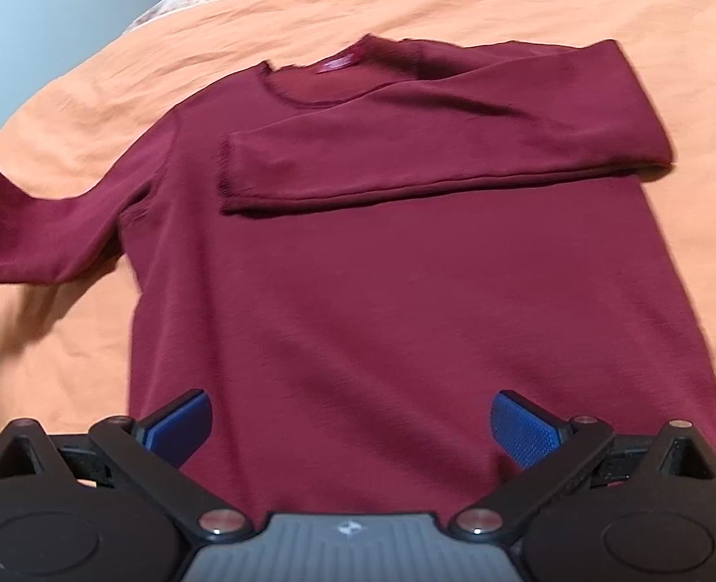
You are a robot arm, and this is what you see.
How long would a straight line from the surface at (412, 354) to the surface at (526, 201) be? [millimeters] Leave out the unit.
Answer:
118
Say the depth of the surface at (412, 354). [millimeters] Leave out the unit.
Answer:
208
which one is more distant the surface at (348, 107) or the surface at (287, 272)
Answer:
surface at (348, 107)
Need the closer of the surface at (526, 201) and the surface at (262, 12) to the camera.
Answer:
surface at (526, 201)
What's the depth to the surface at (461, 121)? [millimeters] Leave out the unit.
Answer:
290
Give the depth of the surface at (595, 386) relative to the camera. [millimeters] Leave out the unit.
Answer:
174
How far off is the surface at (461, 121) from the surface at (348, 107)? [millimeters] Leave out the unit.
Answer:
93
